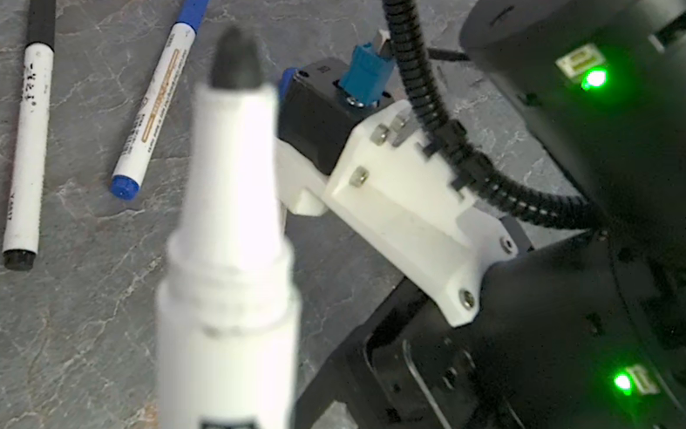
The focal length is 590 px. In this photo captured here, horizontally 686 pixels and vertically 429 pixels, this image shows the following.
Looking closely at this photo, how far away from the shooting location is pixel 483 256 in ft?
0.664

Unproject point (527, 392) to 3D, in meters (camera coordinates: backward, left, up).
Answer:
(-0.188, -0.048, -0.045)

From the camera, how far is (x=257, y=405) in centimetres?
5.3

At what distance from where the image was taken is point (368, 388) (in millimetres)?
197

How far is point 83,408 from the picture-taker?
233 mm

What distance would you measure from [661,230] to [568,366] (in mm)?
52

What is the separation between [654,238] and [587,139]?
0.026m

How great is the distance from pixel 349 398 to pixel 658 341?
0.282 ft

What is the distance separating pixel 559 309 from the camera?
0.178 metres

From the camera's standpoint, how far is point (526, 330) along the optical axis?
7.30 inches

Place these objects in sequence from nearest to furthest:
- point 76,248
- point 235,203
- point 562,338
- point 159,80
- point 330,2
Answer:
point 235,203
point 562,338
point 76,248
point 159,80
point 330,2

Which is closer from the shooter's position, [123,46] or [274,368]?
[274,368]

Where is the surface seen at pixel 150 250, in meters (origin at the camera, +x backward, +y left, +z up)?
(-0.271, 0.092, -0.016)

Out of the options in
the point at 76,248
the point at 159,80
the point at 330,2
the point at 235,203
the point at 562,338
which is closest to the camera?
the point at 235,203

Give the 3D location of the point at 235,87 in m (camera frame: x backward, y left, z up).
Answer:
(-0.049, 0.009, 0.010)

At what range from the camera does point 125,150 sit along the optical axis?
0.268m

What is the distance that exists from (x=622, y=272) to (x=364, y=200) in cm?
6.5

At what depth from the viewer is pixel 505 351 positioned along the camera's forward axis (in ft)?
0.624

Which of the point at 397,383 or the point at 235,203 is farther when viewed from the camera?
the point at 397,383

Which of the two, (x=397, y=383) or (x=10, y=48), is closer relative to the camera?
(x=397, y=383)

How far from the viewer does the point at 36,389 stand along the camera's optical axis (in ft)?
0.734

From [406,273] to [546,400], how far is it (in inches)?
1.84
